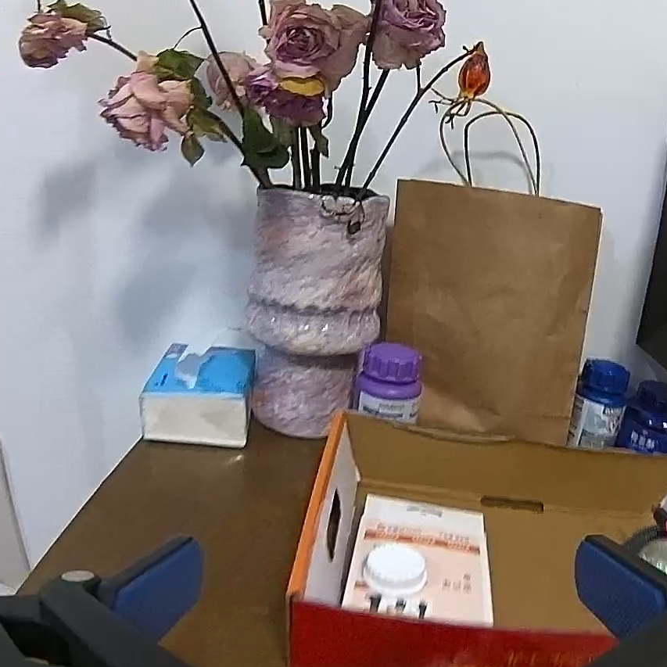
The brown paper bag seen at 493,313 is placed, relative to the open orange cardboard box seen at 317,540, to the right in this shot.
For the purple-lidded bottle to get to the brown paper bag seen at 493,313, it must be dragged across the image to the right.
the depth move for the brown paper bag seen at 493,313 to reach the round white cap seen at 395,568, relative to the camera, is closer
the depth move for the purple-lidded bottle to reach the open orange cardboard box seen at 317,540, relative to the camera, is closer
